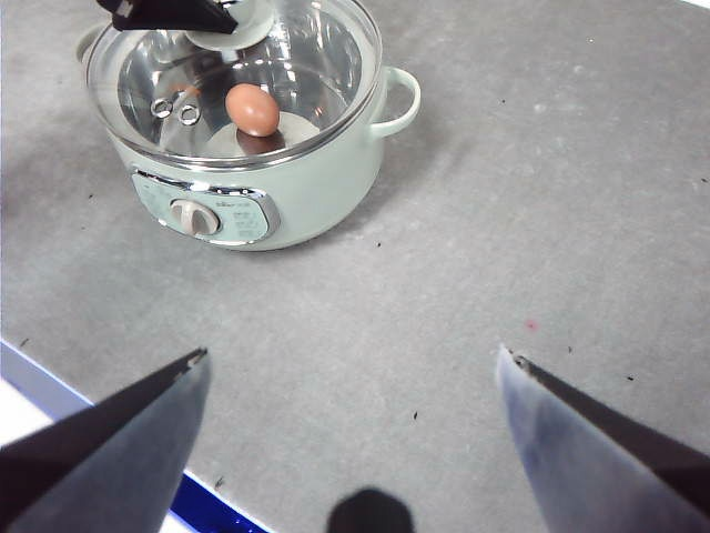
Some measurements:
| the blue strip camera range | 42.0 cm |
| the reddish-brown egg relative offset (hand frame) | 9.7 cm left / 4.0 cm up / 35.2 cm forward |
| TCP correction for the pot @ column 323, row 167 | 3.1 cm left / 0.2 cm up |
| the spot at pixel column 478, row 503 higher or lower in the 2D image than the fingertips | lower |
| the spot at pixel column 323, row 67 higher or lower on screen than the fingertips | higher |
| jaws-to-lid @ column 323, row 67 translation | 3.8 cm left / 7.5 cm up / 40.2 cm forward |
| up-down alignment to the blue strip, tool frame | 17.6 cm down |
